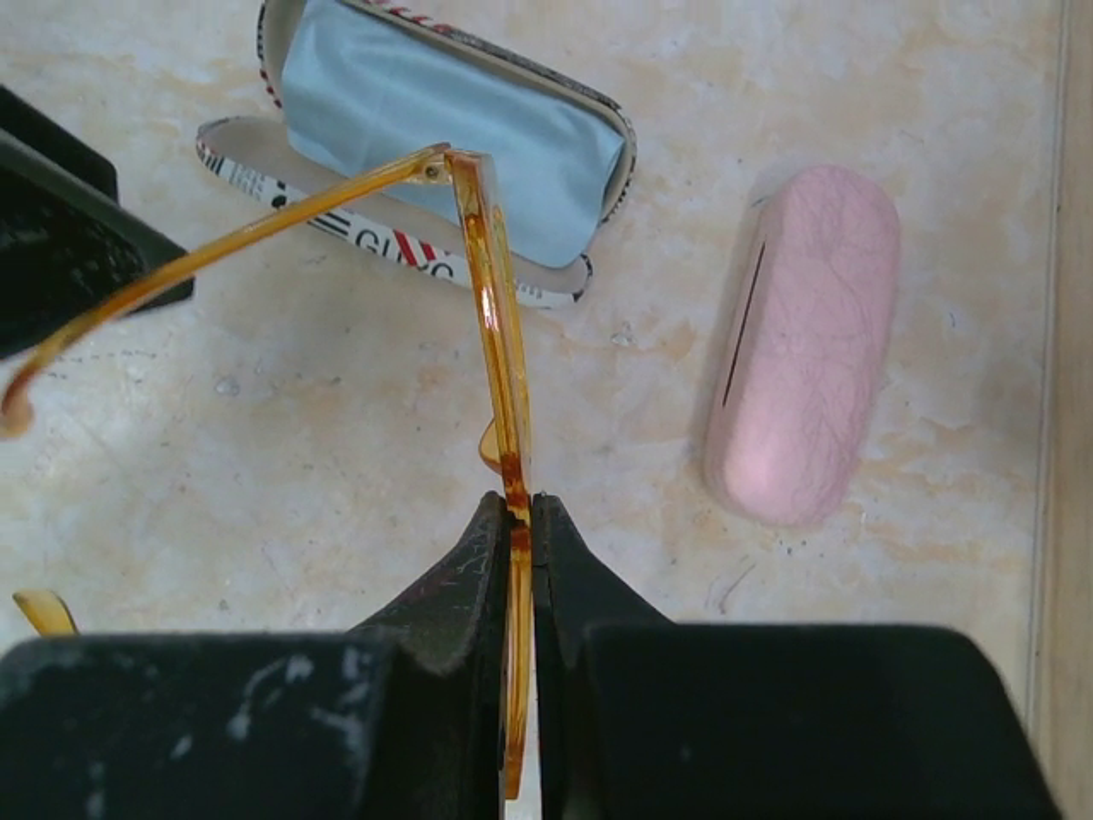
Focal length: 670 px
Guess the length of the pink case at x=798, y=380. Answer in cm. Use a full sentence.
Measured along its longest side, the pink case at x=798, y=380 is about 15.5cm.
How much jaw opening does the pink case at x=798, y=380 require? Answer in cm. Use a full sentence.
The pink case at x=798, y=380 is approximately 6.5cm in width.
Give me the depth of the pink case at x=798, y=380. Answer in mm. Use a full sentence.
From where the picture was taken, the pink case at x=798, y=380 is about 270mm away.
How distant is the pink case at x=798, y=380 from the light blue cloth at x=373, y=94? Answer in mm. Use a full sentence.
In the real scene, the light blue cloth at x=373, y=94 and the pink case at x=798, y=380 are separated by 205mm, point to point.
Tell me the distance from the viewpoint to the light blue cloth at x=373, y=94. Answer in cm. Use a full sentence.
The z-distance from the camera to the light blue cloth at x=373, y=94 is 26.5cm.
